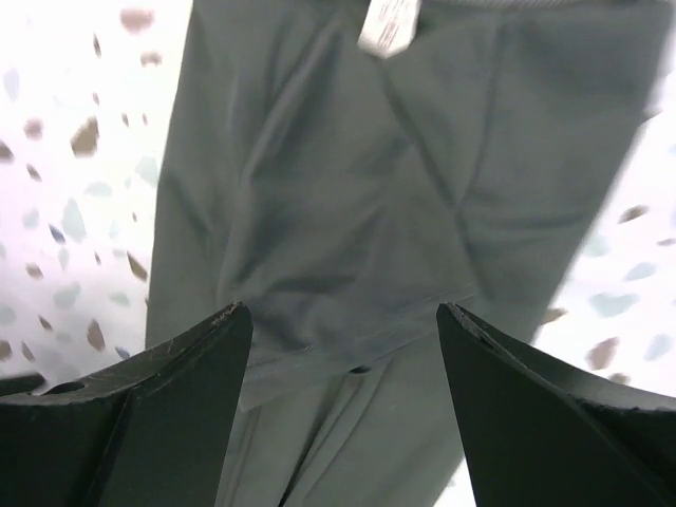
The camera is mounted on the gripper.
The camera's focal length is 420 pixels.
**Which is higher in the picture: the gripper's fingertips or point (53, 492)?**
The gripper's fingertips are higher in the picture.

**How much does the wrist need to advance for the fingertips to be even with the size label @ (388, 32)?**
13.2 centimeters or so.

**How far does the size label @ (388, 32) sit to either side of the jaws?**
2.1 centimeters to the right, approximately.

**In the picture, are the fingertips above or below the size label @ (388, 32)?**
In the picture, the fingertips are below the size label @ (388, 32).

